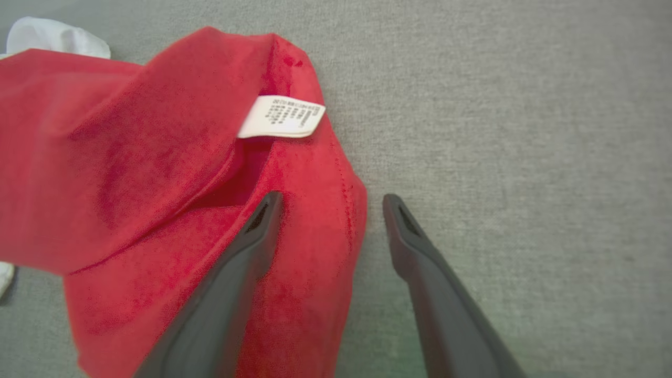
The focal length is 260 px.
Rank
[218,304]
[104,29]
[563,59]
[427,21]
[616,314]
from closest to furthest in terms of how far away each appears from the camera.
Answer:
[218,304]
[616,314]
[563,59]
[427,21]
[104,29]

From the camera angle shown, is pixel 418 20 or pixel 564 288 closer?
pixel 564 288

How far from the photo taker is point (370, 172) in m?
0.12

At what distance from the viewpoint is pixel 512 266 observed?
3.90 inches

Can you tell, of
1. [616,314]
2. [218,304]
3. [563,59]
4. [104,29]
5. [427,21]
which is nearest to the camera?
[218,304]

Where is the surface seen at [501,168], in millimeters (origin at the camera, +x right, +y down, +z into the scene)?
(72, -8, 110)

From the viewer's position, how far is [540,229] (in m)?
0.10

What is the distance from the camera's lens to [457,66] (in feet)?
0.42

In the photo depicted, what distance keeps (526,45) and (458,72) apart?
0.04m

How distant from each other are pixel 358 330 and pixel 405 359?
20mm

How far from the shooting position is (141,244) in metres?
0.12

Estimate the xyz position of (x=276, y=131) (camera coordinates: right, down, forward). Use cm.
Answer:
(-2.3, -2.2, 10.2)

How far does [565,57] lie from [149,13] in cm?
28.5

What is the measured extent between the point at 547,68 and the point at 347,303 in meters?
0.14

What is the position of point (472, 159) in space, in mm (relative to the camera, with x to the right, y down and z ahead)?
(61, -12, 113)

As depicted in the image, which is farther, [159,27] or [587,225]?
[159,27]

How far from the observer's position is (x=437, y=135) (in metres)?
0.12

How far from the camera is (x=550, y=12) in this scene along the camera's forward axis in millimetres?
130

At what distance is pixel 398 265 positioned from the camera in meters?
0.09

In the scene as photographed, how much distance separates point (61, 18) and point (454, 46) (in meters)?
0.37

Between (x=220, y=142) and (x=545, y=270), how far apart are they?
139 millimetres

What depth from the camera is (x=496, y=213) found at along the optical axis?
105 millimetres
